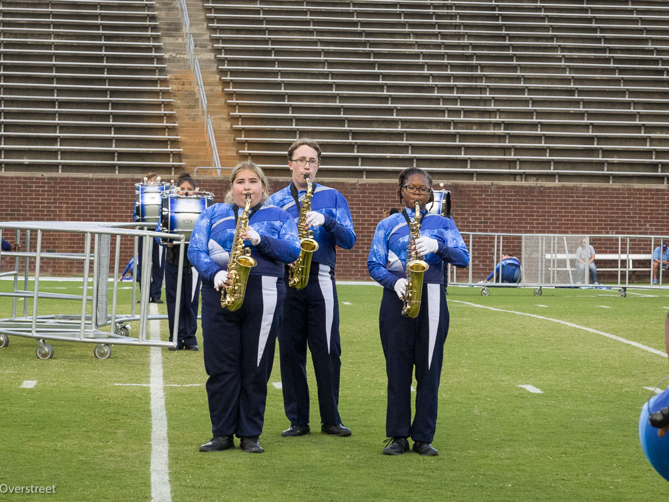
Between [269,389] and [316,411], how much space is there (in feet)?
6.02

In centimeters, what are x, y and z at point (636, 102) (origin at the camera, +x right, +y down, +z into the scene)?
(752, -372, 4578)

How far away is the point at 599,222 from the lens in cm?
4158

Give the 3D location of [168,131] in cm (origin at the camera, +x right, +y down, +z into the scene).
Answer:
(-387, -279, 4277)

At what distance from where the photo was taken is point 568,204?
41.3m

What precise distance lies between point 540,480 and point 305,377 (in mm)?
2309

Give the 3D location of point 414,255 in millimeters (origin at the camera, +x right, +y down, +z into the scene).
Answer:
(444, 24, 10120)

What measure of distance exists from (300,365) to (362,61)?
35242mm

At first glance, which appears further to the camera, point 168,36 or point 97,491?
point 168,36

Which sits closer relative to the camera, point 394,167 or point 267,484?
point 267,484

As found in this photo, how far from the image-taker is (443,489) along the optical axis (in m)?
9.01

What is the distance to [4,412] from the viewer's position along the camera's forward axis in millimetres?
12048

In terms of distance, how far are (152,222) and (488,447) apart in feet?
39.5

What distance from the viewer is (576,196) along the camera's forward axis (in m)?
41.3

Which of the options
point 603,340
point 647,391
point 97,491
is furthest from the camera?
point 603,340

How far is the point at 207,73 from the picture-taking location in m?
45.5

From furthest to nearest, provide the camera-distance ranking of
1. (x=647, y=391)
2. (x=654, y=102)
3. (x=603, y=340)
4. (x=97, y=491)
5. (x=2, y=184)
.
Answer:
1. (x=654, y=102)
2. (x=2, y=184)
3. (x=603, y=340)
4. (x=647, y=391)
5. (x=97, y=491)

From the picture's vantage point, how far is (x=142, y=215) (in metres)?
22.2

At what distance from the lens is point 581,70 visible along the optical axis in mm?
47092

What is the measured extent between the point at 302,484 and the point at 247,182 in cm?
197

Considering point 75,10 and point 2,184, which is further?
point 75,10

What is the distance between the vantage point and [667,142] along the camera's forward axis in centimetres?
4487

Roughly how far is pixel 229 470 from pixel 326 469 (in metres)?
0.54
